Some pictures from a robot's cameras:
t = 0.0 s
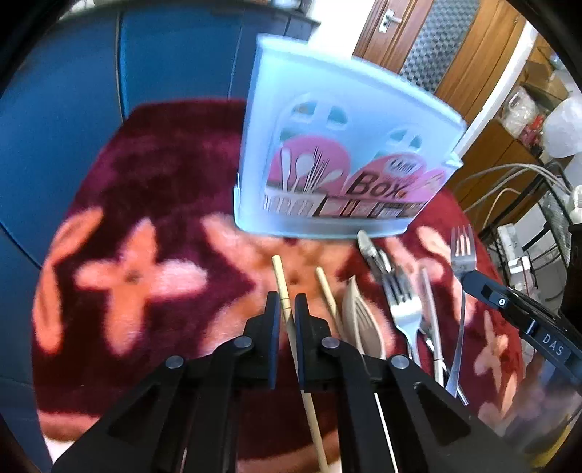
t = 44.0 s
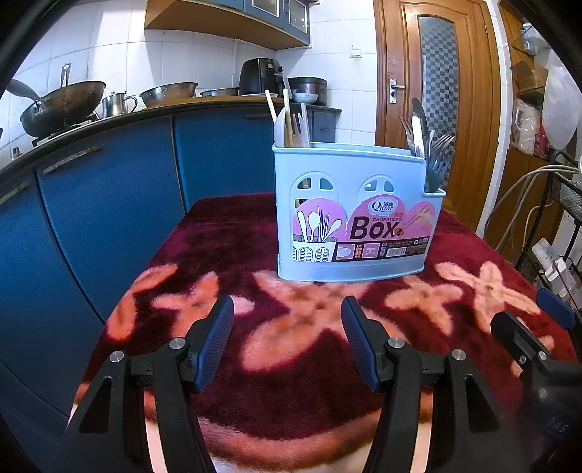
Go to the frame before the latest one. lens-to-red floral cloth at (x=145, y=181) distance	17.9 cm
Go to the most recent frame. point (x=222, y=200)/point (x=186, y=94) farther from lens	Point (x=186, y=94)
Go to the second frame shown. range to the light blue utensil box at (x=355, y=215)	20.1 cm
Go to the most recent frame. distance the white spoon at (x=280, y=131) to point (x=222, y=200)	30.4 cm
